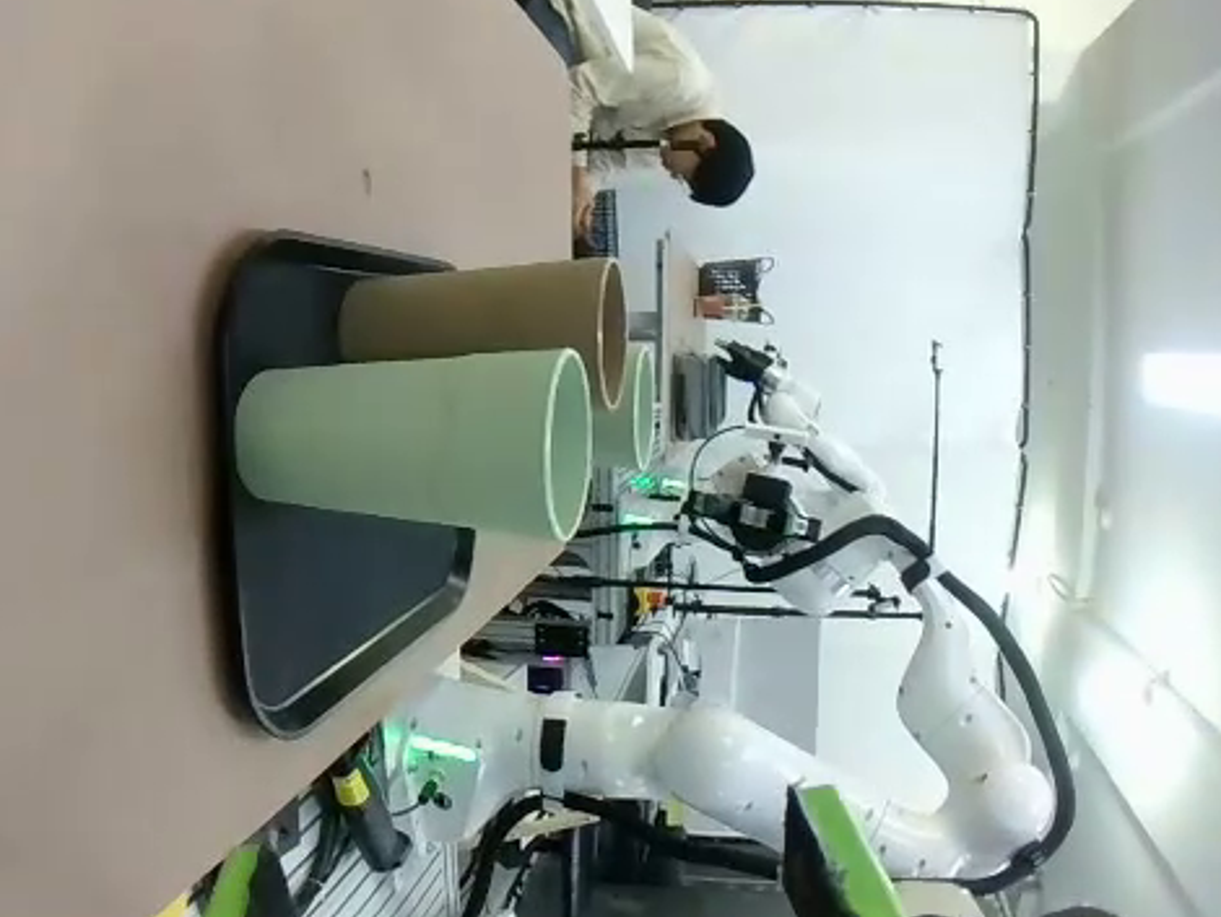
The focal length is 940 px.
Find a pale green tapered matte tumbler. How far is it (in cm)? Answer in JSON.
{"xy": [461, 442], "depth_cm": 37.6}
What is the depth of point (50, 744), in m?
0.30
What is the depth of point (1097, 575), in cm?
346.0
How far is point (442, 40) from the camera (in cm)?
65.4
